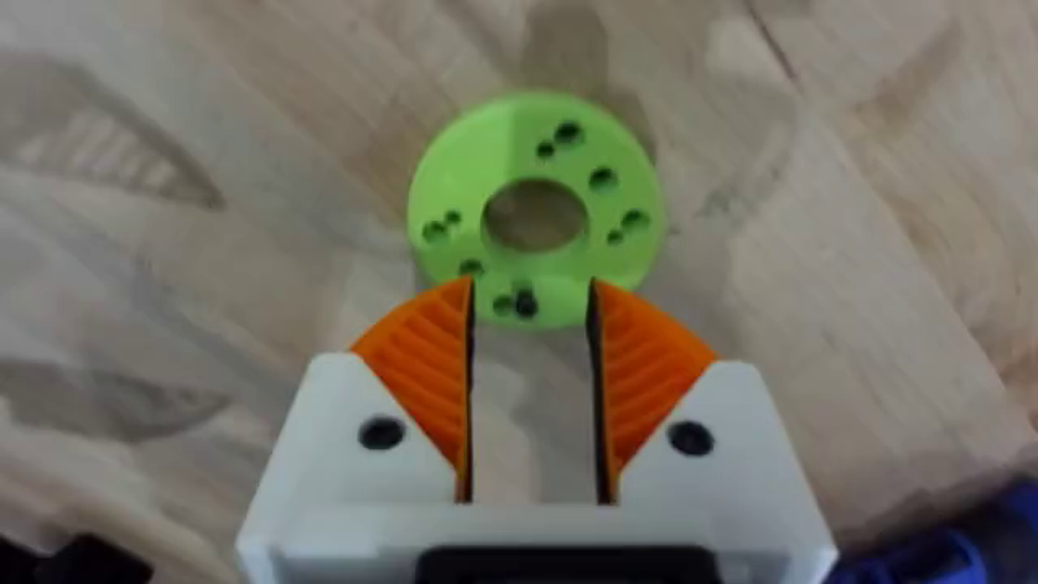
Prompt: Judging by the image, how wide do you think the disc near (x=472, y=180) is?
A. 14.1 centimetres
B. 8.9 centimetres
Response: B. 8.9 centimetres

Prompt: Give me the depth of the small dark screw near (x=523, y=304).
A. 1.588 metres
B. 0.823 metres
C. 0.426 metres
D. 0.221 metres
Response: D. 0.221 metres

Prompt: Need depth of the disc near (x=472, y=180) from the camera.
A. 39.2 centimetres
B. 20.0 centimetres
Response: B. 20.0 centimetres

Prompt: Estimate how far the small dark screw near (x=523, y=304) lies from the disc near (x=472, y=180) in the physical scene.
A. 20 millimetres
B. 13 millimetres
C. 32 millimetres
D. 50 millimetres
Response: D. 50 millimetres

